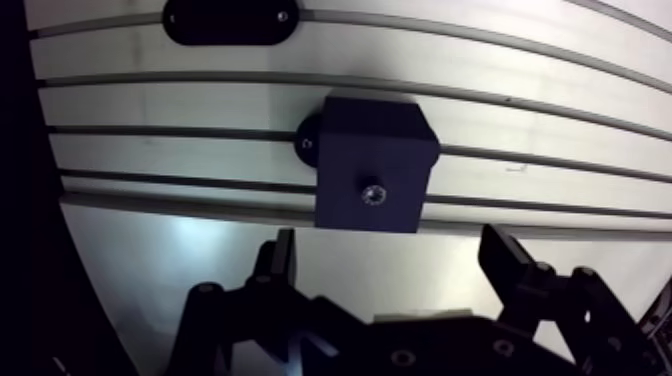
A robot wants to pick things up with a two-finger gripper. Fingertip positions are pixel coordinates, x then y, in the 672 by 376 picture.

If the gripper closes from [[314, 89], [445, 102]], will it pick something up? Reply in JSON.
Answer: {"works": false, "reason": "misses"}

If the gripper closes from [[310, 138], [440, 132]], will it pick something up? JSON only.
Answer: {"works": true}

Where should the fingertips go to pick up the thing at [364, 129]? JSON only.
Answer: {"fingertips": [[309, 143], [439, 127]]}

